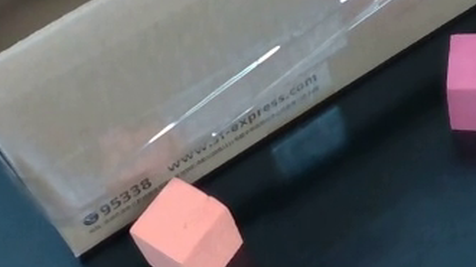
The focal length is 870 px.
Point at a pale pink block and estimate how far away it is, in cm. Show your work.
Pixel: (188, 237)
Edges: (149, 206), (226, 264)
Apparent size = sqrt((226 - 149)^2 + (264 - 206)^2) = 96 px
Real size: about 4.9 cm
Depth = focal length * real size / apparent size = 870 * 4.9 / 96 = 44.4 cm
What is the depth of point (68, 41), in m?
0.365
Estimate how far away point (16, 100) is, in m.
0.369
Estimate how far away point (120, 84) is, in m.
0.394
